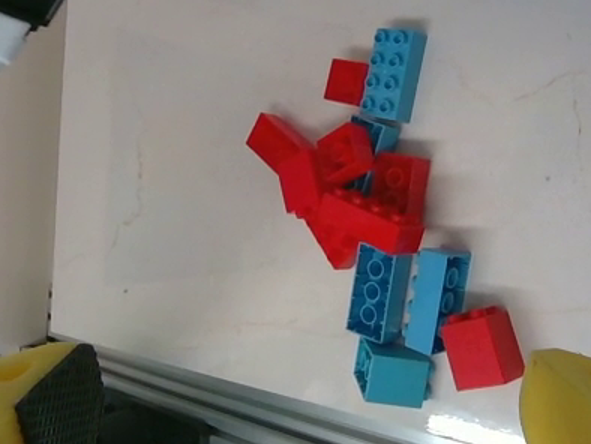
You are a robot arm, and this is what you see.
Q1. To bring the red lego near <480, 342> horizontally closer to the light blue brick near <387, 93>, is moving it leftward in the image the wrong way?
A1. no

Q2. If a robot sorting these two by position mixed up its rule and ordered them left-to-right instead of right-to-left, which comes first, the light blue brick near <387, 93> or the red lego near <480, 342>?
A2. the light blue brick

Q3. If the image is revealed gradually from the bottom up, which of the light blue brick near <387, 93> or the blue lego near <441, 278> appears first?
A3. the blue lego

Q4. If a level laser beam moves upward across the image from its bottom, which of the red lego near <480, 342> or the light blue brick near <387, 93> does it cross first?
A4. the red lego

